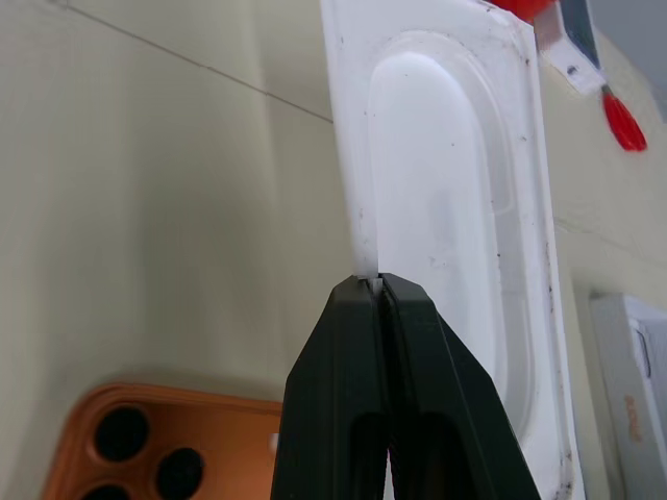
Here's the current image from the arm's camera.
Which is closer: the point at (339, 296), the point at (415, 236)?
The point at (339, 296).

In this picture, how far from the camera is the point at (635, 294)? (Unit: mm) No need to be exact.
I'd estimate 419 mm.

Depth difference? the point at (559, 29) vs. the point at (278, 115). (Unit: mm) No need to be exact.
My estimate is 223 mm.

